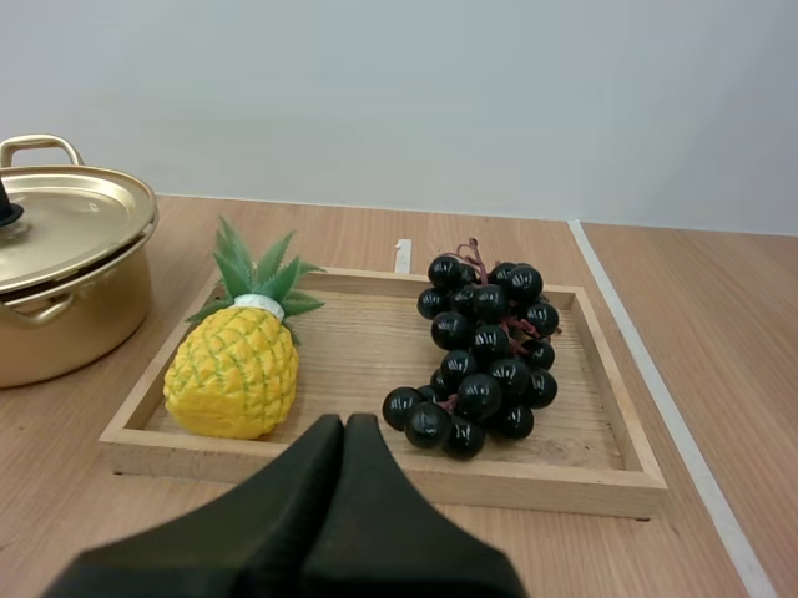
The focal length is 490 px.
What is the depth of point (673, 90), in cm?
39.9
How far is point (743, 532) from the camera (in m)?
0.226
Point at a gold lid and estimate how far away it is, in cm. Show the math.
Position in the image: (84, 212)
Opposite edges: (23, 214), (156, 214)
Span in the image = 156 − 23 = 133 px
Physical span ≈ 7.5 cm
Distance from the camera = focal length × physical span ÷ span in the image = 490 × 7.5 ÷ 133 = 27.6 cm
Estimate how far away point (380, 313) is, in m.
0.332
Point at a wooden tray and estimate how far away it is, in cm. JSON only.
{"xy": [586, 460], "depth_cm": 24.4}
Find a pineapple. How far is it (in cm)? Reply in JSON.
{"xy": [231, 376], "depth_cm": 20.8}
